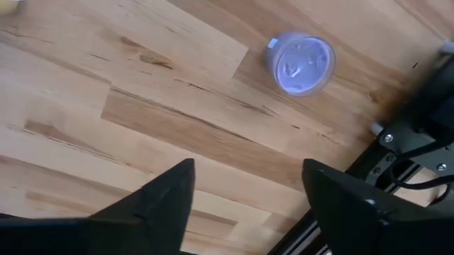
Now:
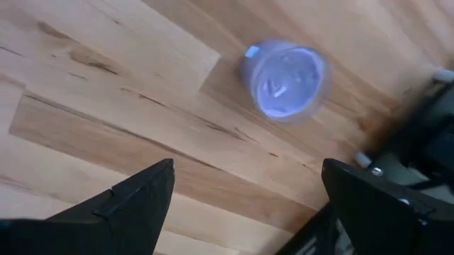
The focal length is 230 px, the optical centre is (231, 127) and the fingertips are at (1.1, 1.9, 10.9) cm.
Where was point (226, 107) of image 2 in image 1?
[255, 89]
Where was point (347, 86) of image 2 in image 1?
[357, 65]
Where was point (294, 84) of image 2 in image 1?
[307, 66]
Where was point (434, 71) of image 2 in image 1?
[440, 45]
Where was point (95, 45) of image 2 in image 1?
[156, 49]
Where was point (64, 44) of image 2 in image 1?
[137, 51]
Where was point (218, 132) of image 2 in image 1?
[250, 110]
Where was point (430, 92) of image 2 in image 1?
[438, 63]
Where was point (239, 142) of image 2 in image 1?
[267, 117]
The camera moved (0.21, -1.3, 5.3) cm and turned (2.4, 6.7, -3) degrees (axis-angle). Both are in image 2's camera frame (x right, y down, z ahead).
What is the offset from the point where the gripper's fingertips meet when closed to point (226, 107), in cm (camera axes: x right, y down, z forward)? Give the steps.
Same point in image 1: (255, 89)
Lens distortion: small
Corrected for the turn = (255, 89) rotated by (-2.4, -6.7, 3) degrees = (230, 100)
Parallax in y = 100 - 107 = -7 px, too small to triangulate
Estimated depth ≈ 19.8 cm
Right of the camera = (x - centre x) * depth / focal length = (226 - 231) * 19.8 / 230 = -0.4 cm
Down from the camera = (y - centre y) * depth / focal length = (107 - 127) * 19.8 / 230 = -1.7 cm
From the fingertips = (right, down, depth) - fingertips = (-0.4, -1.7, 19.8) - (1.1, 1.9, 10.9) = (-1.5, -3.6, 8.9) cm
Would the fingertips close on that exact spot? no
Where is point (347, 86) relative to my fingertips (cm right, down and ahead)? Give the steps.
Same point in image 1: (357, 65)
Lens distortion: small
Corrected for the turn = (357, 65) rotated by (-2.4, -6.7, 3) degrees = (326, 84)
Parallax in x = 326 - 347 = -21 px
Pixels from centre = 326 - 231 = 95 px
Depth = (focal length * move right - pixels from centre * move ahead) / parallax = (230 * 0.21 - 95 * 5.3) / (-21) = (48.3 - 503.5) / (-21) = -455.2 / (-21) = 21.7 cm
Right of the camera = (x - centre x) * depth / focal length = (347 - 231) * 21.7 / 230 = 10.9 cm
Down from the camera = (y - centre y) * depth / focal length = (86 - 127) * 21.7 / 230 = -3.9 cm
From the fingertips = (right, down, depth) - fingertips = (10.9, -3.9, 21.7) - (1.1, 1.9, 10.9) = (9.8, -5.8, 10.8) cm
Would the fingertips close on that exact spot? no
